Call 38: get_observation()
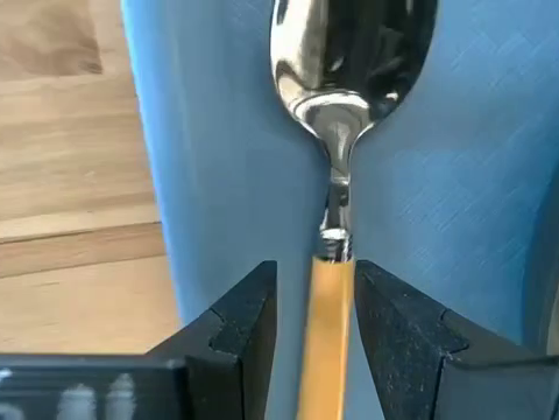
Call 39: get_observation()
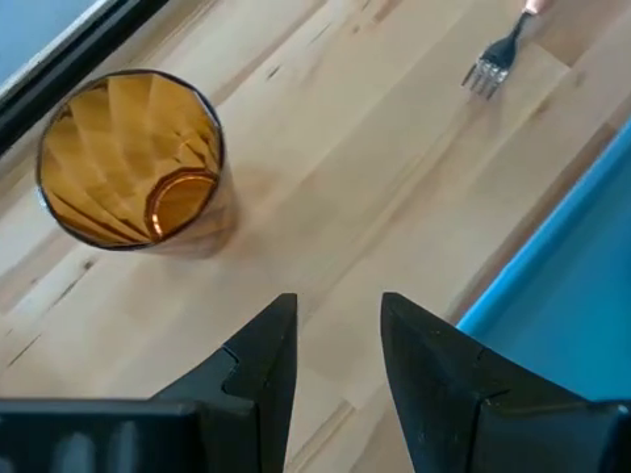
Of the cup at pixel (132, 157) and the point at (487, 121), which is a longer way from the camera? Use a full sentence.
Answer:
Between the cup at pixel (132, 157) and the point at (487, 121), the greater distance from the camera belongs to the point at (487, 121).
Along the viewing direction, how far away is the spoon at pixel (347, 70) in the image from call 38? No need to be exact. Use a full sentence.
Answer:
The scene depth at the spoon at pixel (347, 70) in the image from call 38 is 4 in.
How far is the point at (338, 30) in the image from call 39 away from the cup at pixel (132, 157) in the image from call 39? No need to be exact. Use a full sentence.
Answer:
The 3D distance between the point at (338, 30) in the image from call 39 and the cup at pixel (132, 157) in the image from call 39 comes to 7 in.
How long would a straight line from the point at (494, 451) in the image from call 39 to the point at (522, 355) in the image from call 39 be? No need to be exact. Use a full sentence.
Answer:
From the point at (494, 451) in the image from call 39 to the point at (522, 355) in the image from call 39 it is 10 in.
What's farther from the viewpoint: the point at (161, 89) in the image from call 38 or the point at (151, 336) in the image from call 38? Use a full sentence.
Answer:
Checking the point at (161, 89) in the image from call 38 against the point at (151, 336) in the image from call 38, the farther from the camera turns out to be the point at (151, 336) in the image from call 38.
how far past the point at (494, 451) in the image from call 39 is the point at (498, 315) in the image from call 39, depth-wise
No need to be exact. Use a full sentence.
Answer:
The extra depth of the point at (498, 315) in the image from call 39 over the point at (494, 451) in the image from call 39 is 9 in.
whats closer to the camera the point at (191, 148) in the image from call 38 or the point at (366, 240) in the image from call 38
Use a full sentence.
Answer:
The point at (191, 148) in the image from call 38 and the point at (366, 240) in the image from call 38 differ in depth, and the closer of them is the point at (191, 148) in the image from call 38.
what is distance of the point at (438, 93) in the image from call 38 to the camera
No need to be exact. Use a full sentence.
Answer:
The point at (438, 93) in the image from call 38 is at a depth of 5 in.
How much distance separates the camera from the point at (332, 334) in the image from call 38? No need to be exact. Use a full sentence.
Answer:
The point at (332, 334) in the image from call 38 has a depth from the camera of 5 in.
